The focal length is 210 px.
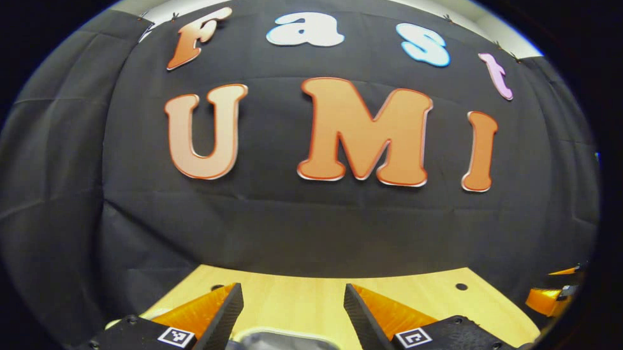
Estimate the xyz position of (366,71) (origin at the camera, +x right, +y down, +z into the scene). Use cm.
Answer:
(15.8, -33.1, 48.9)

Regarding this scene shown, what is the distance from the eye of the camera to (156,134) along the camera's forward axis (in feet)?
1.85

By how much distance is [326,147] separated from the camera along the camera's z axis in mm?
551

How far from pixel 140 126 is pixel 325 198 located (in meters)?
0.75

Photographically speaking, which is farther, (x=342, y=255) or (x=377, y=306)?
(x=342, y=255)

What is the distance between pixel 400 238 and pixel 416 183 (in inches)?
8.51

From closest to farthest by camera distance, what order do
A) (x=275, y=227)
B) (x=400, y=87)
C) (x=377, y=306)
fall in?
(x=377, y=306), (x=400, y=87), (x=275, y=227)

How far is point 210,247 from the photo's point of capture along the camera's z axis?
65.0cm

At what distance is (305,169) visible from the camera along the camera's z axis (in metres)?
0.57

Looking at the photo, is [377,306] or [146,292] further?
[146,292]

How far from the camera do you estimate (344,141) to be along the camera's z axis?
0.54 meters

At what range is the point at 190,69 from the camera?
1.689 ft

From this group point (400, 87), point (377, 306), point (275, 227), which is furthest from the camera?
point (275, 227)

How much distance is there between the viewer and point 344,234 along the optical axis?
616mm

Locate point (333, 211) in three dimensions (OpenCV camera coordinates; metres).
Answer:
(0.066, 0.125, 0.602)

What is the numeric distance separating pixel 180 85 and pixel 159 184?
0.41m

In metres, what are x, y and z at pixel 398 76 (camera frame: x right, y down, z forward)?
(0.248, -0.320, 0.477)

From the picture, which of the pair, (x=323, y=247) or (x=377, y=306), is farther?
(x=323, y=247)

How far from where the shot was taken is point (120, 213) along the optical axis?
555mm

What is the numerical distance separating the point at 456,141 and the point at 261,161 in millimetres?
588

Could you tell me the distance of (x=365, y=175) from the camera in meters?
0.56

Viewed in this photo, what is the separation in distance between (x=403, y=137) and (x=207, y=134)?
1.885 feet

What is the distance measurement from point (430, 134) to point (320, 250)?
21.16 inches
